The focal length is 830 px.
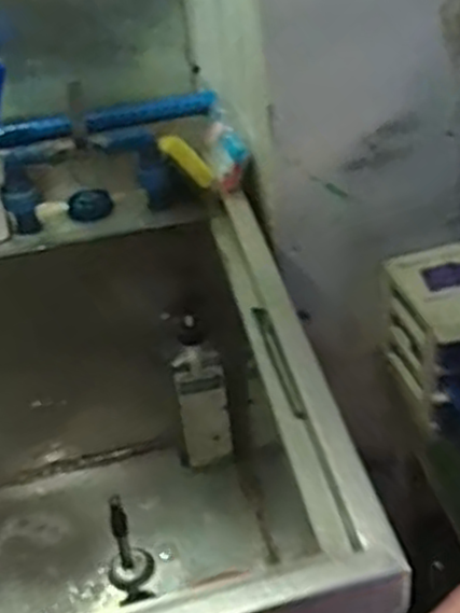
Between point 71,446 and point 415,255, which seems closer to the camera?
point 415,255

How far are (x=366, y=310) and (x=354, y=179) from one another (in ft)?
0.680

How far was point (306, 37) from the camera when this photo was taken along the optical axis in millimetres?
853

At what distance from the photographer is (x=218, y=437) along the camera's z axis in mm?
1190

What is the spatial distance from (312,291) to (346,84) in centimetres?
29.7

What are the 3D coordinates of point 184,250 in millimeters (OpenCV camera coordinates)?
(-59, -75, 1103)

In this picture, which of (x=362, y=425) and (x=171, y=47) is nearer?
(x=171, y=47)

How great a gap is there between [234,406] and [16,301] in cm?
33.2

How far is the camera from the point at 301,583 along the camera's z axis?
61.0 centimetres

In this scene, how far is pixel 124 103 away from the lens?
1.100 metres

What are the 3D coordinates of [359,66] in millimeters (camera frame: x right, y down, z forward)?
(141, -262, 881)

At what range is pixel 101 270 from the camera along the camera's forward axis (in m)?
1.095

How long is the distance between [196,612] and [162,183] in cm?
58.1

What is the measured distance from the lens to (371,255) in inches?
41.94

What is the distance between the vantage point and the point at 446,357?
0.950 meters

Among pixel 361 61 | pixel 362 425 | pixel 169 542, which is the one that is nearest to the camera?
pixel 361 61

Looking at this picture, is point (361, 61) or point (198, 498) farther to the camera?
point (198, 498)

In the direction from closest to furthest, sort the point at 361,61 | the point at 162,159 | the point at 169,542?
the point at 361,61 → the point at 162,159 → the point at 169,542

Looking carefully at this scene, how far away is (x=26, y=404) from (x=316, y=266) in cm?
46.1

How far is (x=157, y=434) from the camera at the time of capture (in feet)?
4.231

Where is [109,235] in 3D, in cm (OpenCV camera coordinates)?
(-15.1, -9.2, 106.8)

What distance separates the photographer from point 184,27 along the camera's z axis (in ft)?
3.527

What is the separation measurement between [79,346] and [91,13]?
0.459 meters
